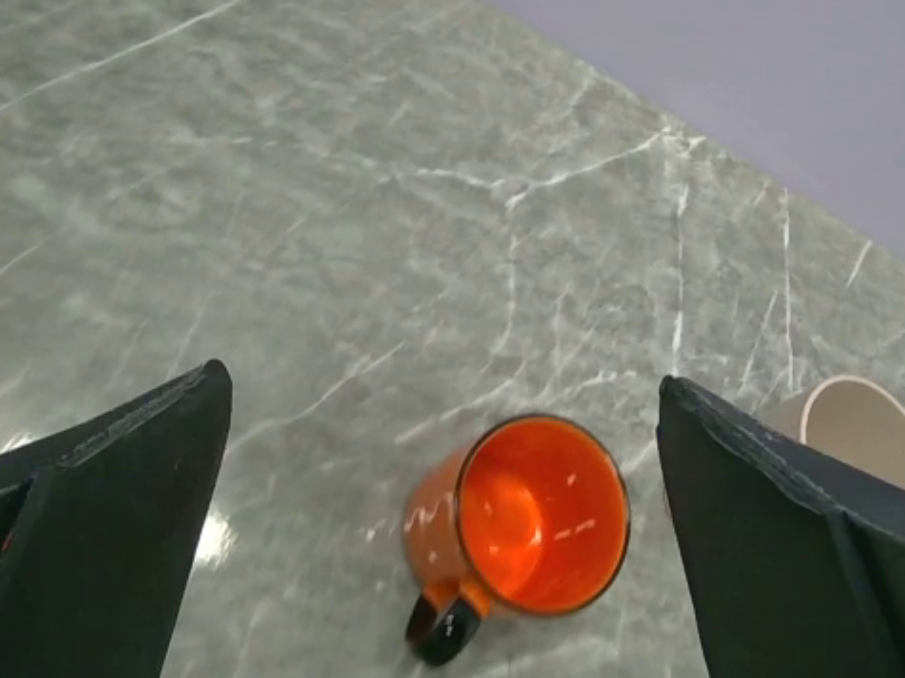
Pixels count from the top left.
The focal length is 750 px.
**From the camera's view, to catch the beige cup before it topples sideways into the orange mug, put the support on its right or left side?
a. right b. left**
b. left

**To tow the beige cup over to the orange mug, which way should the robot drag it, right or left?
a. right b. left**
b. left

